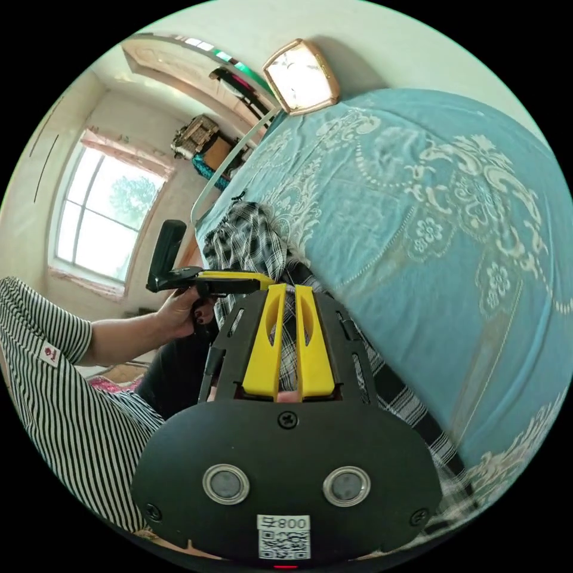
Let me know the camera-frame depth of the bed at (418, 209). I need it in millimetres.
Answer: 162 mm.
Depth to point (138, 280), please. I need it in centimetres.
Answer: 243.3 cm.
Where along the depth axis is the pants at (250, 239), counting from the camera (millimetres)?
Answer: 365 mm.
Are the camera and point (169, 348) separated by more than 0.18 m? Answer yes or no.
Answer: Yes.
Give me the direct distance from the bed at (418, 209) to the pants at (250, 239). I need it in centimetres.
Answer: 32.2 cm.
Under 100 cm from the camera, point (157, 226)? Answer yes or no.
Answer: No.
